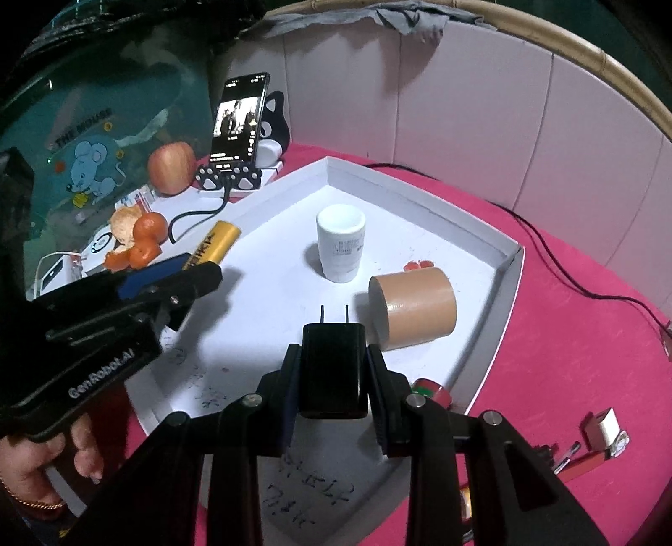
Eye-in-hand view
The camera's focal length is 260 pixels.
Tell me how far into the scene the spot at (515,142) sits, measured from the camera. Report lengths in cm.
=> Approximately 22.9 cm
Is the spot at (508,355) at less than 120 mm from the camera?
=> Nope
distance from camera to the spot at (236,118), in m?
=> Approximately 0.279 m
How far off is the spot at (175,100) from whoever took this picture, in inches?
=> Approximately 12.1 in
